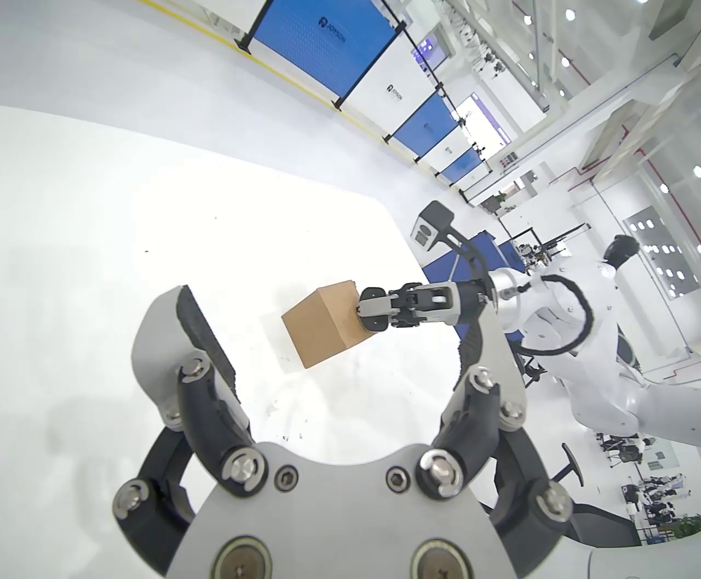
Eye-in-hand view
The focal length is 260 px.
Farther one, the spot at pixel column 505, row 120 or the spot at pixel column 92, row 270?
the spot at pixel column 505, row 120

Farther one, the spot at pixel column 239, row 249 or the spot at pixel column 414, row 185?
the spot at pixel column 414, row 185

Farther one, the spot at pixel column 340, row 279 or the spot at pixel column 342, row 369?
the spot at pixel column 340, row 279

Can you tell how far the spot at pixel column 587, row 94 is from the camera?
approx. 177.2 inches

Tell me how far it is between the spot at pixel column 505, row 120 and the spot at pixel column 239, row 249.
approx. 288.6 inches

